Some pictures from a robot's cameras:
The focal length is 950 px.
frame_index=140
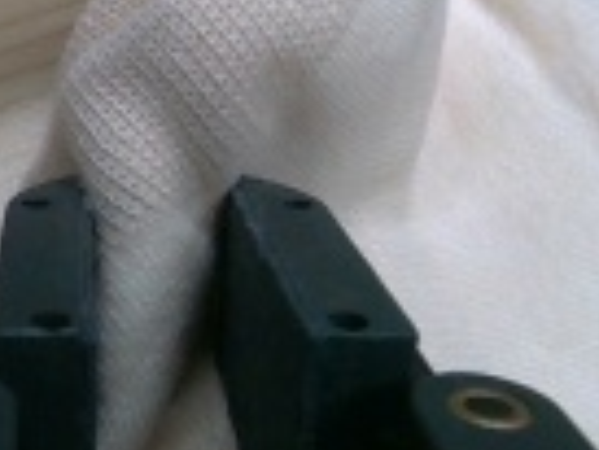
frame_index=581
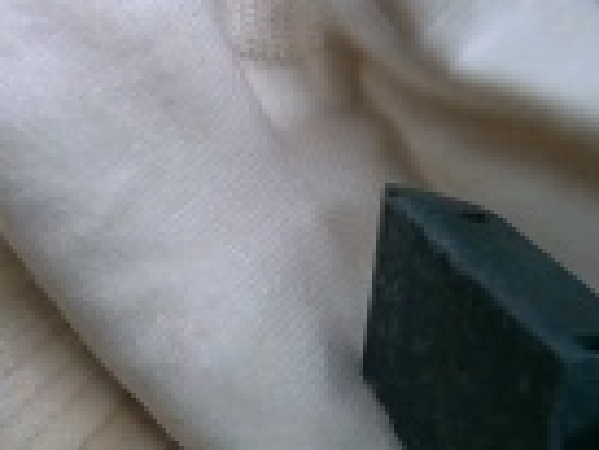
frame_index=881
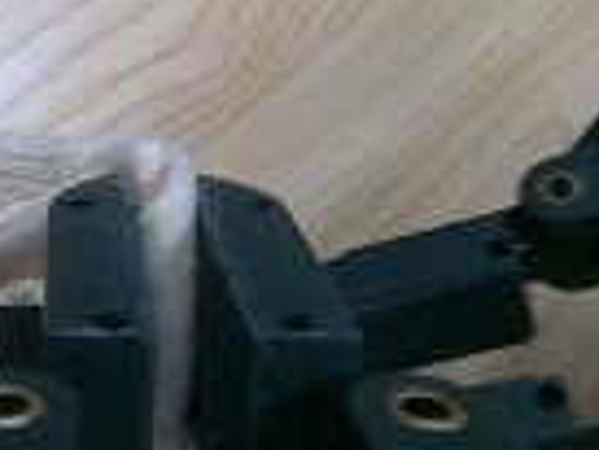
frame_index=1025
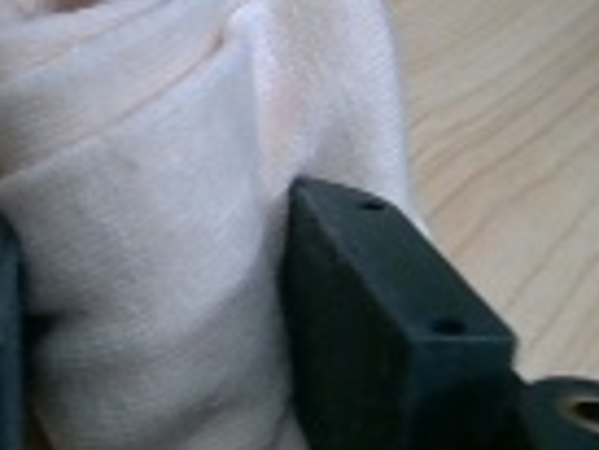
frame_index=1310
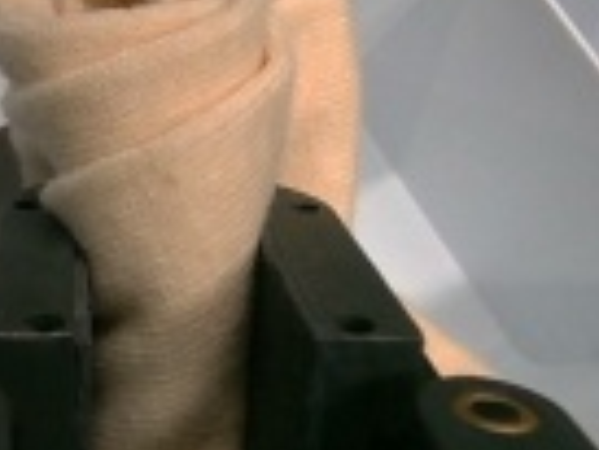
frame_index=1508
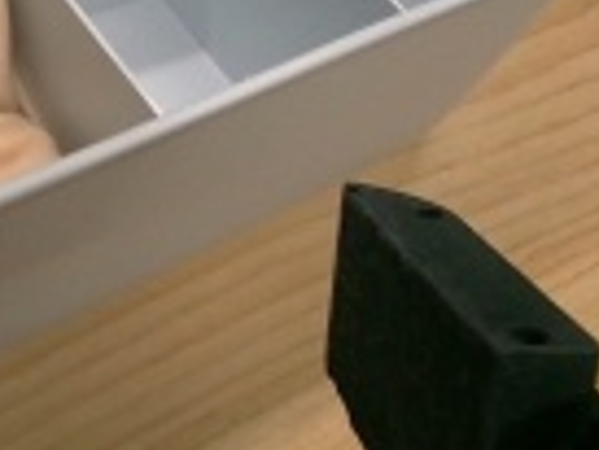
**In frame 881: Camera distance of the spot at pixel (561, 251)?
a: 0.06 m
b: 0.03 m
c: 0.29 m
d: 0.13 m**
d

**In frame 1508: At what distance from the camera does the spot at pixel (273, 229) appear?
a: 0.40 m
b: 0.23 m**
b

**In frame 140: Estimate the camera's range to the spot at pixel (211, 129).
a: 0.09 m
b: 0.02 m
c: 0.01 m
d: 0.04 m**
a

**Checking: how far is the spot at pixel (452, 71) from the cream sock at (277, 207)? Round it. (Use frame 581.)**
0.02 m

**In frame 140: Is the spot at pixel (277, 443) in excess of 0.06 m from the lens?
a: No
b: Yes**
b

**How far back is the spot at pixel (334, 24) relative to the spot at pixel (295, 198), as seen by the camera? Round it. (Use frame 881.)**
0.03 m

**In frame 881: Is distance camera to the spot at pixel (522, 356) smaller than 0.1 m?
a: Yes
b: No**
b

